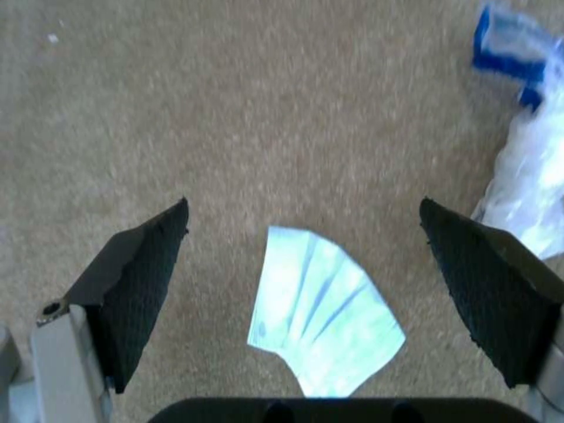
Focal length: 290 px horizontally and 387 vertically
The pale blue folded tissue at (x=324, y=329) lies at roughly 21.6 centimetres from the camera.
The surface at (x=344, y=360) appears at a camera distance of 21.0 centimetres.
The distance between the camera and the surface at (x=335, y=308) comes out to 21.8 centimetres.
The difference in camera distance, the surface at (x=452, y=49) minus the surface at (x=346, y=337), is 4.9 centimetres.
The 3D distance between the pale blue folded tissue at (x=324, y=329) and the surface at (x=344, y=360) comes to 2.2 centimetres.
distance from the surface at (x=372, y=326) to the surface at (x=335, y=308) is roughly 2.8 centimetres
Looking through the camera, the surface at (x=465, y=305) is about 9.7 centimetres away.
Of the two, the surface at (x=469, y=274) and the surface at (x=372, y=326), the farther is the surface at (x=372, y=326).
